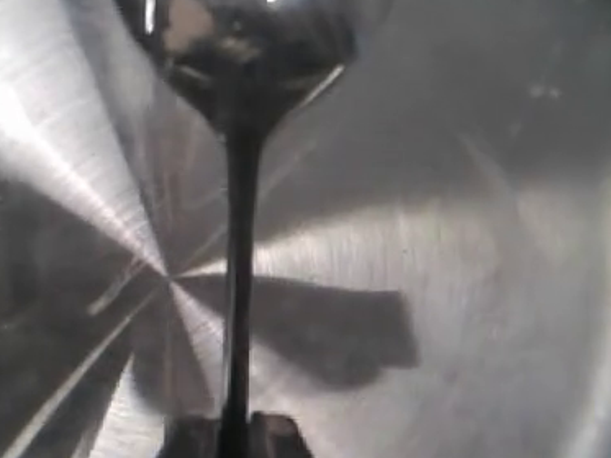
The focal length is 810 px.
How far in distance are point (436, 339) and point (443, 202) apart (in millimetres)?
30

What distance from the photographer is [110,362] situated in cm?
16.7

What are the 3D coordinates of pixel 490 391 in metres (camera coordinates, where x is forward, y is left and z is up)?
(0.185, -0.041, -0.037)

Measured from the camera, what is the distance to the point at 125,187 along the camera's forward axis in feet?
0.541

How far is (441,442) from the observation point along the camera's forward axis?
183mm

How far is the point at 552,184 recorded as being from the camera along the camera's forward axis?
18.3 centimetres

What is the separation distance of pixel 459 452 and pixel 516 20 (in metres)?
0.095

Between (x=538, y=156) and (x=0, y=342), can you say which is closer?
(x=0, y=342)

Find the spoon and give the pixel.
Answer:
[236,17]

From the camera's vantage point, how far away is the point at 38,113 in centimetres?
16.0

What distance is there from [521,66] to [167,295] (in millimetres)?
90

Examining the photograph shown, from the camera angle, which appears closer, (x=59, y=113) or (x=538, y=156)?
(x=59, y=113)

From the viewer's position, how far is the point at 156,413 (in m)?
0.169

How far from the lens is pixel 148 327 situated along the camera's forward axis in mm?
168

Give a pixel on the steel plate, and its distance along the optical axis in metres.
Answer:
(536,226), 0.183 metres

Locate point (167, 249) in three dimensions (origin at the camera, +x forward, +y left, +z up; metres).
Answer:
(0.168, 0.029, -0.004)

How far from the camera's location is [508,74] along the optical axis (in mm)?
179

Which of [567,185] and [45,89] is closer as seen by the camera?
[45,89]
